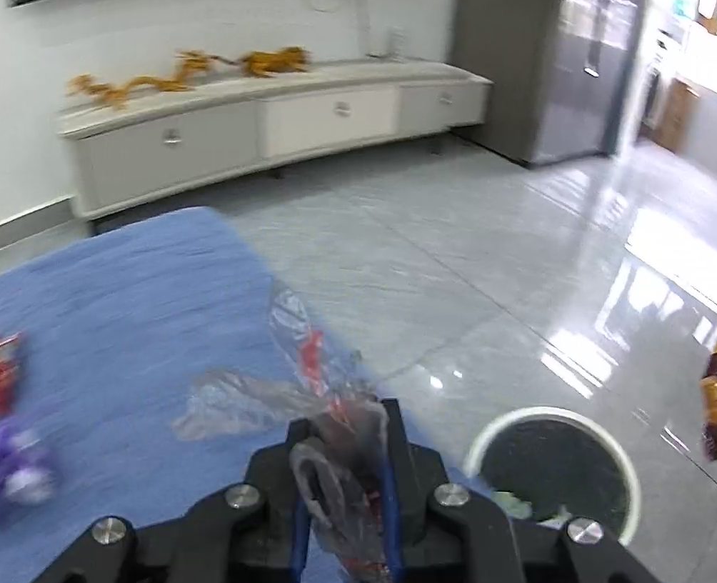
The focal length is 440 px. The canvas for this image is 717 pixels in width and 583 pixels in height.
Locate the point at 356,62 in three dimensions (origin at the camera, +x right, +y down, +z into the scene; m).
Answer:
(-0.003, -0.996, 1.728)

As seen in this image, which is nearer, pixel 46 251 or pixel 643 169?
pixel 46 251

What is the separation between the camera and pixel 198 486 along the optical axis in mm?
243

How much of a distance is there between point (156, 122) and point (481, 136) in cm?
162.1

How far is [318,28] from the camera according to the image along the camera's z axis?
157.4 centimetres

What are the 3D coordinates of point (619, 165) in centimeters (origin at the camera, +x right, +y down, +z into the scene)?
(168.2, -81.2, 238.1)

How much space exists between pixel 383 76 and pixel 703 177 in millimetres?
2932

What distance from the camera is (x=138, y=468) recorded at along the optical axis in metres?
0.25

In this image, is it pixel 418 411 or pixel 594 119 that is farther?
pixel 594 119

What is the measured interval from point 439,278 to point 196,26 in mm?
1200

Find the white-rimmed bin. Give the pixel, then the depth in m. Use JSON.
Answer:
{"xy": [552, 472], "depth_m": 0.592}

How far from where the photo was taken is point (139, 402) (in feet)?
0.94

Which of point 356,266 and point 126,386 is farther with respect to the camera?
point 356,266

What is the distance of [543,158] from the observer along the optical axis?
6.544 feet

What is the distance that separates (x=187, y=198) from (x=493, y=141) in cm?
150.2

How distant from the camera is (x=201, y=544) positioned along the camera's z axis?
6.1 centimetres

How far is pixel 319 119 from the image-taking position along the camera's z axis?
151.5 cm

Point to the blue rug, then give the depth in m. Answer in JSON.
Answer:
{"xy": [83, 331], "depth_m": 0.335}

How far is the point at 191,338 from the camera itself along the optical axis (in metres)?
0.34
